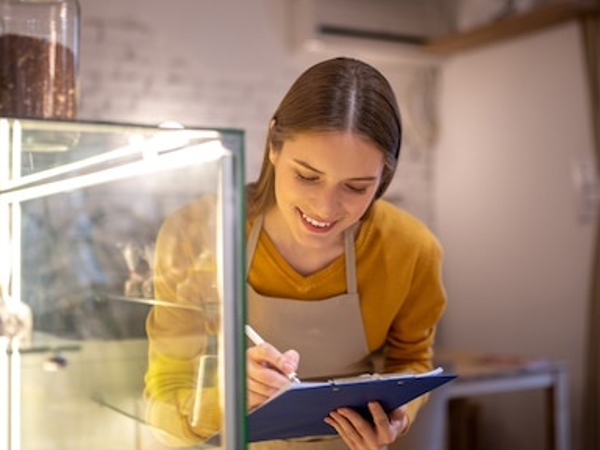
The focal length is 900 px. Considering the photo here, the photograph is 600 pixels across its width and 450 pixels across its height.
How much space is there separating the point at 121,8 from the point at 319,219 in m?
3.26

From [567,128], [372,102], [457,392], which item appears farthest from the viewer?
[567,128]

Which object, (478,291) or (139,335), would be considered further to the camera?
(478,291)

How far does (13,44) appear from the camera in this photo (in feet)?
3.44

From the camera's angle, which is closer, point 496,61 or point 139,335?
point 139,335

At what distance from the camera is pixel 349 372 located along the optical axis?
63.7 inches

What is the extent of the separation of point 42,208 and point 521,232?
12.9 ft

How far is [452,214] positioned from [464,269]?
330 millimetres

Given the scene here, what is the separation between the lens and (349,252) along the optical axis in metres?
1.58

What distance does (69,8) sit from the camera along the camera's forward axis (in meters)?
1.12

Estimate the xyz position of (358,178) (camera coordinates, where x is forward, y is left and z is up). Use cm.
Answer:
(140, -9, 7)

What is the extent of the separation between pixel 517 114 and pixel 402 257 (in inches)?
129

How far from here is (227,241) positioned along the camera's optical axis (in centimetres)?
94

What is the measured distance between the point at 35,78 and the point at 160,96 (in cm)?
347

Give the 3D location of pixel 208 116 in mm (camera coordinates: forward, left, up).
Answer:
(4602, 468, 557)

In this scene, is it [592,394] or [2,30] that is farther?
[592,394]

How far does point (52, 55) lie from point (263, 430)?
58 cm

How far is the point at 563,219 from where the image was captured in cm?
438

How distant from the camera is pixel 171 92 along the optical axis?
4.49 metres

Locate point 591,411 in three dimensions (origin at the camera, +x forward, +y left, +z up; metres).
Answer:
(4.01, -1.29, -0.83)

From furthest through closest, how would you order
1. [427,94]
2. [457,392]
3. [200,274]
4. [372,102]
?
[427,94] → [457,392] → [372,102] → [200,274]

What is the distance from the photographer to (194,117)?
15.1ft

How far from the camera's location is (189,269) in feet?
3.23
